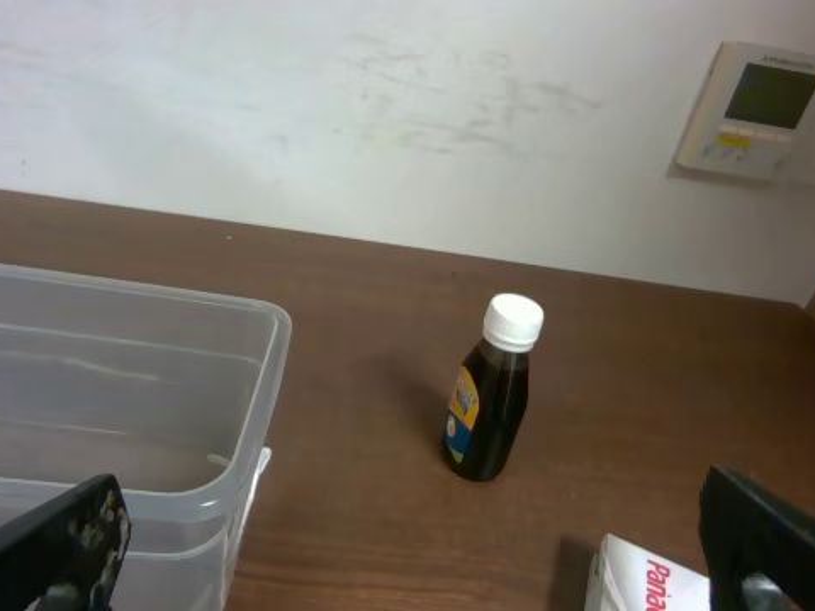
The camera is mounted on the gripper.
I need the width of the white cap. Give it in centimeters. A rough figure will do. Say it as you would aloud. -> Three centimetres
I need the width of the dark bottle. Give it in centimeters. A rough figure will do. Say it as you would aloud. -> Four centimetres
What depth would a depth sensor at the camera report for the dark bottle (centimeters)? A rough figure will do. Say it as you would aloud. -> Thirty-one centimetres
Camera-to-white cap range (centimeters)? A rough figure will do. Say it as you would aloud. -> Twenty-nine centimetres
Judging from the image, how far is the dark bottle at pixel 489,392 from the container at pixel 44,379 (centimeters)? A rough figure will do. Say it as you would aloud. -> Twenty-four centimetres
